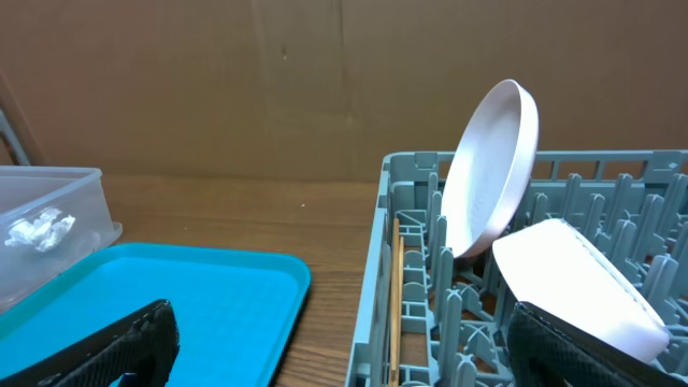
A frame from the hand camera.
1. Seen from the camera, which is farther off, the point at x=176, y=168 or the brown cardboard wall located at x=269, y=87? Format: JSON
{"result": "point at x=176, y=168"}
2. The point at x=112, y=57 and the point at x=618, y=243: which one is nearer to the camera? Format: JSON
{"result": "point at x=618, y=243"}
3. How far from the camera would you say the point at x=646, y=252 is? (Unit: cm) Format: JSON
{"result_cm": 37.4}
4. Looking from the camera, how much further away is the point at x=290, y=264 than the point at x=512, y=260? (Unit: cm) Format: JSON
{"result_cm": 16.6}
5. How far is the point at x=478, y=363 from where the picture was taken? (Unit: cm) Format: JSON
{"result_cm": 27.4}
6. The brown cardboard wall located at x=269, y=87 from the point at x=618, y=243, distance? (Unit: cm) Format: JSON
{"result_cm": 52.8}
